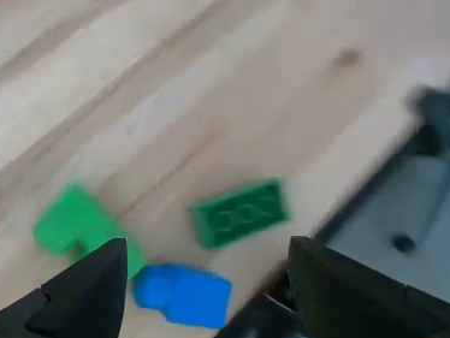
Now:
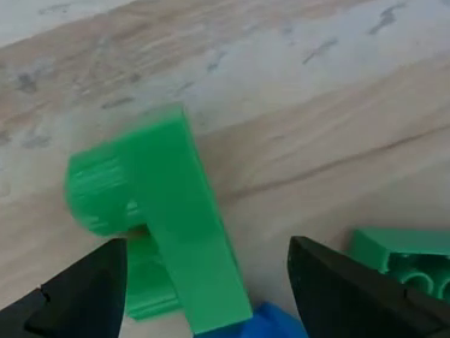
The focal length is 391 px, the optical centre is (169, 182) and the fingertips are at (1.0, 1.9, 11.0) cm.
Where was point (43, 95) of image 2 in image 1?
[9, 200]
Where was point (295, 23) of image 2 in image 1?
[115, 121]
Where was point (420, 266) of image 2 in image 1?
[224, 208]
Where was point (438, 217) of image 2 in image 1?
[230, 182]
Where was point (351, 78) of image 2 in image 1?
[153, 135]
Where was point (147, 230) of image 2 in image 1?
[83, 245]
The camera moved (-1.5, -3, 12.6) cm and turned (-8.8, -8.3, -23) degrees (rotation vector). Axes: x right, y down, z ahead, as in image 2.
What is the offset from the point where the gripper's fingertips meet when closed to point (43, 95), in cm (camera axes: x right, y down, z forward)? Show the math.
Match in image 1: (9, 200)
Lens distortion: too large to triangulate
Depth by eye ≈ 12.6 cm
Right of the camera = (x − centre x) × depth / focal length = (43 − 169) × 12.6 / 391 = -4.1 cm
Down from the camera = (y − centre y) × depth / focal length = (95 − 182) × 12.6 / 391 = -2.8 cm
Offset = (right, down, depth) − fingertips = (-4.1, -2.8, 12.6) − (1.0, 1.9, 11.0) = (-5.1, -4.7, 1.6) cm
Between the fingers? no
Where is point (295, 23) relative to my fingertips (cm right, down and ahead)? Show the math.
Match in image 1: (115, 121)
Lens distortion: small
Corrected for the turn = (115, 121) rotated by (8.8, 8.3, 23) degrees = (211, 54)
Shift in x = 211 − 295 = -84 px
Pixels from centre = 211 − 169 = 42 px
Depth = (focal length × move right − pixels from centre × move ahead) / shift = (391 × (-1.5) − 42 × 12.6) / (-84) = (-586.5 − 529.2) / (-84) = -1115.7 / (-84) = 13.3 cm
Right of the camera = (x − centre x) × depth / focal length = (295 − 169) × 13.3 / 391 = 4.3 cm
Down from the camera = (y − centre y) × depth / focal length = (23 − 182) × 13.3 / 391 = -5.4 cm
Offset = (right, down, depth) − fingertips = (4.3, -5.4, 13.3) − (1.0, 1.9, 11.0) = (3.3, -7.3, 2.3) cm
Between the fingers? no
